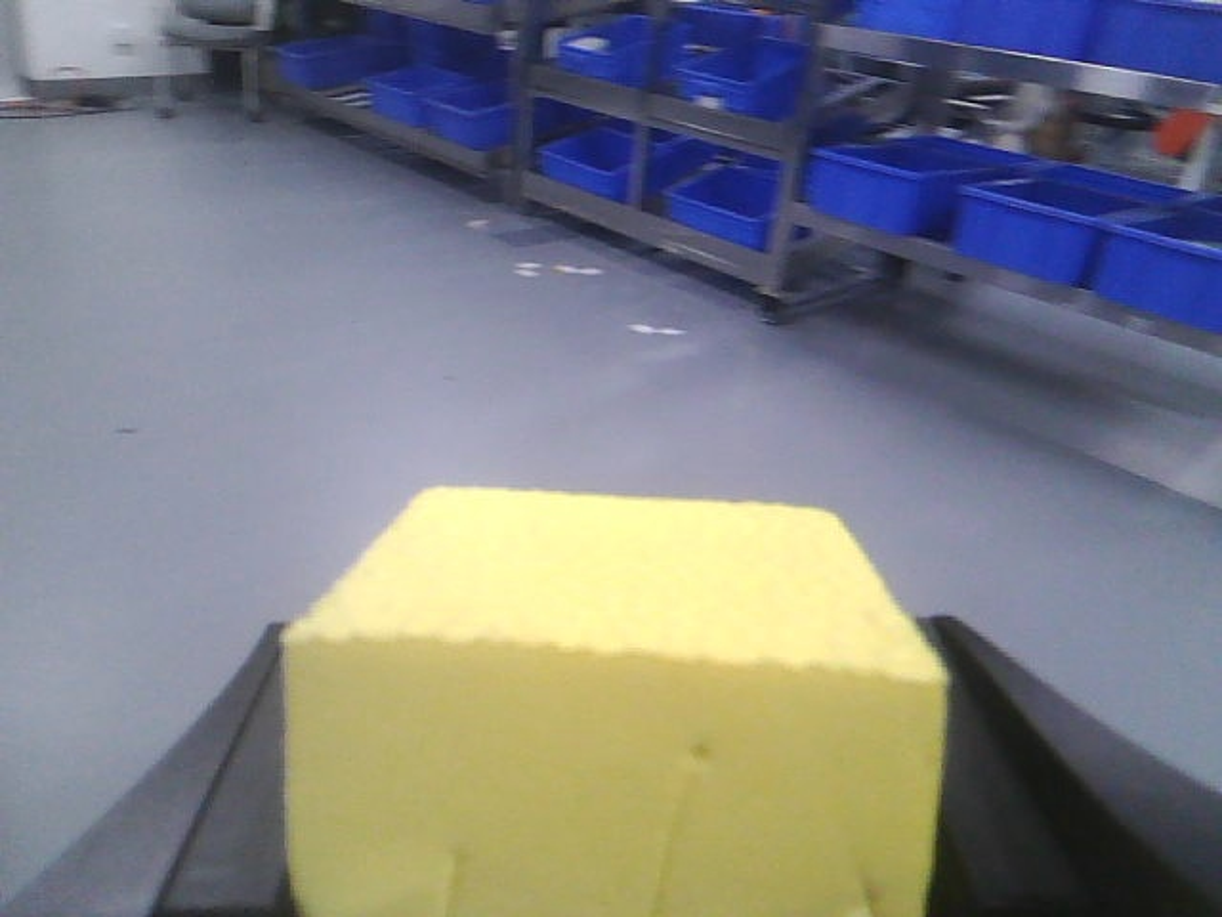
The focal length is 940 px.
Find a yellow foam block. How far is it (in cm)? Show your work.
Pixel: (611, 686)
Endpoints: (287, 702), (946, 702)
Span in pixels = 946 - 287 = 659 px
Physical span ≈ 5.4 cm
Distance = focal length * physical span / span in pixels = 940 * 5.4 / 659 = 7.7 cm
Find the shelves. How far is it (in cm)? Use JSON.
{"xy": [764, 115], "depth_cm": 305.6}
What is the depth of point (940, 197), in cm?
263.2
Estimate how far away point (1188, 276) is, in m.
2.04
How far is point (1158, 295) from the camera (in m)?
2.09
